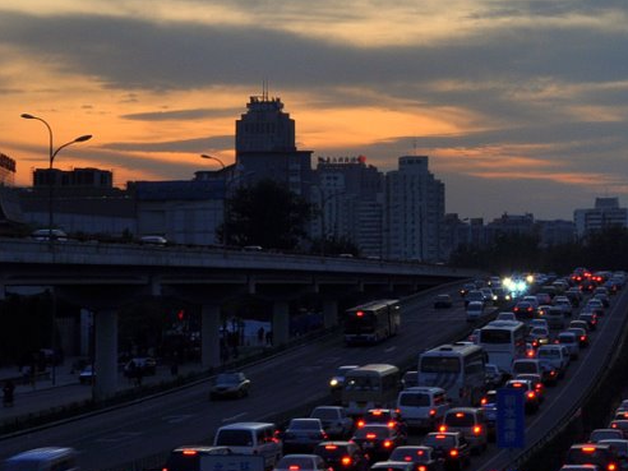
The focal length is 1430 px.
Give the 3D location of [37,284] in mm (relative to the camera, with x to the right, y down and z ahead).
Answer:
(-14196, 2473, 75104)

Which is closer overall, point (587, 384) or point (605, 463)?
point (605, 463)

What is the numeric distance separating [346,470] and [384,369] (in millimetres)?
22821

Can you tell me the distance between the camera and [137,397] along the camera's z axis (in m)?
78.3

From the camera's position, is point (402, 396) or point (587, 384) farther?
point (587, 384)

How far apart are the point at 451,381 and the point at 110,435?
56.2 ft

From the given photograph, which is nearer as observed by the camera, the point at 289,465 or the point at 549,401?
the point at 289,465

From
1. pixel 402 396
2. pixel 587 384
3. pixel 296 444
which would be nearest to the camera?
pixel 296 444

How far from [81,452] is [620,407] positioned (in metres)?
23.8

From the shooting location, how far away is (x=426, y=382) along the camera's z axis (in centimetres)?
7015

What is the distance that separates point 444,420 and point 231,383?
2183 centimetres

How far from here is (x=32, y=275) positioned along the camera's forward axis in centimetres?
7243

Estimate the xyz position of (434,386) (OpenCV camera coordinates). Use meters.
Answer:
(5.91, 7.38, 69.94)

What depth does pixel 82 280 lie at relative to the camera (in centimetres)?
7918

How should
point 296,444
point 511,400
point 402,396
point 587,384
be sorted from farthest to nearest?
point 587,384, point 402,396, point 296,444, point 511,400

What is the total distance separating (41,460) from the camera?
41.1 m

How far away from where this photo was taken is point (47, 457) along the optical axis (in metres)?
41.4

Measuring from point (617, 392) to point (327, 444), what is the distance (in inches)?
1212

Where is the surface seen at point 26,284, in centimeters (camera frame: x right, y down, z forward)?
(-1438, 240, 7311)

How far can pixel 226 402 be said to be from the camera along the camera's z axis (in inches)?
2987

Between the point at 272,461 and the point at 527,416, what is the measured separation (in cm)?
2151

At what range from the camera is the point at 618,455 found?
154 feet

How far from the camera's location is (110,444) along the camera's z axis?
197 feet
